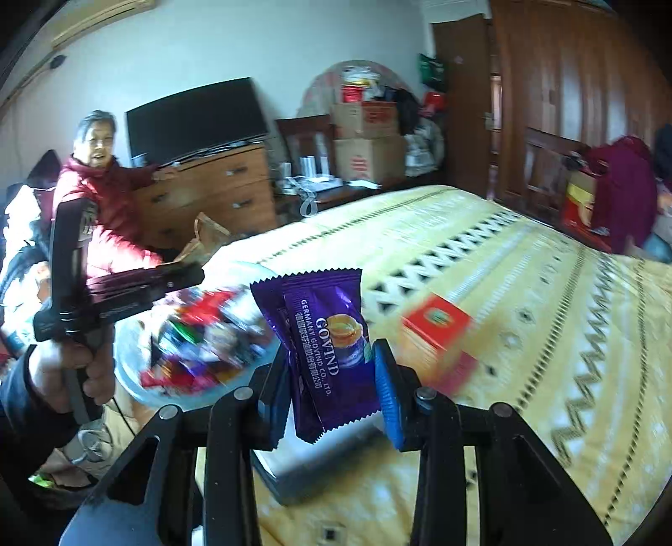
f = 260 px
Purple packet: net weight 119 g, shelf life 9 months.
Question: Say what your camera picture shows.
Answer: It shows a gripper holding a purple wrapped snack over a patterned bed in a cluttered bedroom, with a bowl of wrapped items and a person nearby.

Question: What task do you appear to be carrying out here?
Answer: I seem to be picking up and moving a wrapped snack, possibly to or from the bowl of packets.

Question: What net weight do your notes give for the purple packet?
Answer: The purple packet's net weight is given as 119 g.

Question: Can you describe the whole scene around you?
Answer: A gripper holds a purple snack packet above a bed with a pale yellow patterned cover, next to a clear bowl full of colourful wrapped items. A hand on the left holds another black device, and a person in a dark red jacket is behind it. At the back are a television on a wooden dresser, stacked cardboard boxes and wooden doors.

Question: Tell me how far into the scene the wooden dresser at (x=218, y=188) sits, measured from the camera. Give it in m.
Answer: about 1.163 meters

